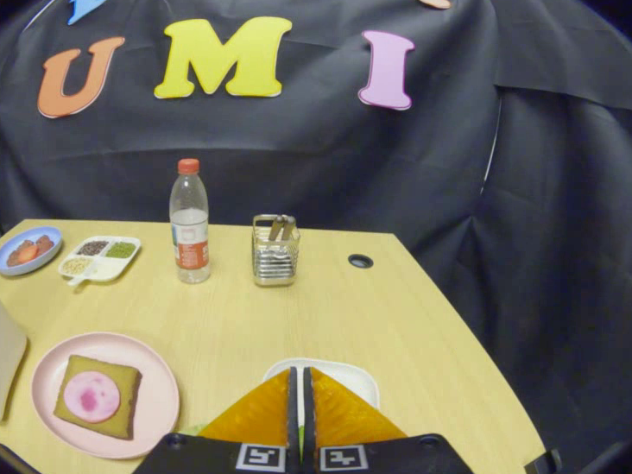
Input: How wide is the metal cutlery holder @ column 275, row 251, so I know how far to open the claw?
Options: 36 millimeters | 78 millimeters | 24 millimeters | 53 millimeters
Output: 78 millimeters
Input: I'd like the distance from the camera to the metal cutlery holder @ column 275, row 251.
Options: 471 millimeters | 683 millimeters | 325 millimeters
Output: 471 millimeters
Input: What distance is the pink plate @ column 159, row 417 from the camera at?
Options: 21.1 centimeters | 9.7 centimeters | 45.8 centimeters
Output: 21.1 centimeters
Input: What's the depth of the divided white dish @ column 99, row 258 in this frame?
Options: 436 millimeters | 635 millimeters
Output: 436 millimeters
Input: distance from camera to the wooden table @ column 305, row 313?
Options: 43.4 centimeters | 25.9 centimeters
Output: 43.4 centimeters
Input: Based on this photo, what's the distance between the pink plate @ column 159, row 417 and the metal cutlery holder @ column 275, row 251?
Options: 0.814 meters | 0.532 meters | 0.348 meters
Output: 0.348 meters
